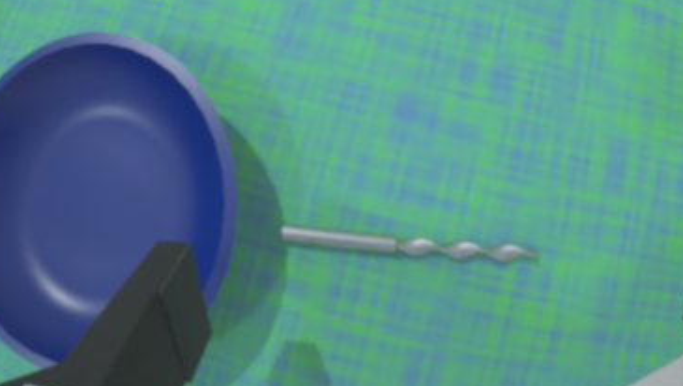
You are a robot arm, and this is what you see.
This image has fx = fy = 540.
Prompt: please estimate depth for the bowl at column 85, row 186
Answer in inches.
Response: 5.3 in

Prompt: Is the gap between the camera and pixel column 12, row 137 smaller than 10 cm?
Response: no

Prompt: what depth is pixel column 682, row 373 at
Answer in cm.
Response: 12.1 cm

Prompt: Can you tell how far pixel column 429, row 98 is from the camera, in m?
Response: 0.135 m

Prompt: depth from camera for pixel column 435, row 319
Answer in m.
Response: 0.128 m

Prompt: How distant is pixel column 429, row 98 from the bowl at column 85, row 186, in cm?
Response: 9.4 cm

